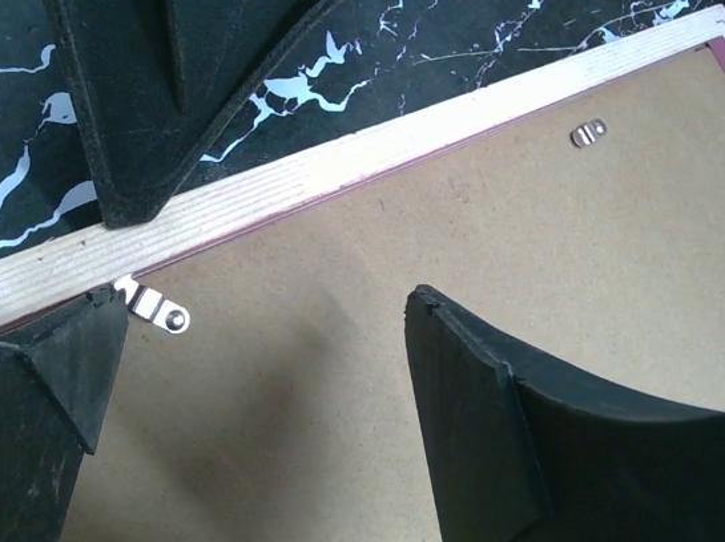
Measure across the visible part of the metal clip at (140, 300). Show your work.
True size ≈ 2.3 cm
Edges: (113, 284), (187, 327)
Size in pixels = √((187 − 113)² + (327 − 284)²) = 86 px
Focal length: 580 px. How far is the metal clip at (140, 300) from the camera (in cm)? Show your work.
Distance = focal length × true size ÷ size in pixels = 580 × 2.3 ÷ 86 = 15.5 cm
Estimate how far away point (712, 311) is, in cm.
23.6
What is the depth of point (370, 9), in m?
0.227
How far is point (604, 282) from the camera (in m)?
0.218
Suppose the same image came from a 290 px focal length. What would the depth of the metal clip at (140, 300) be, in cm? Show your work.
Distance = focal length × true size ÷ size in pixels = 290 × 2.3 ÷ 86 = 7.8 cm
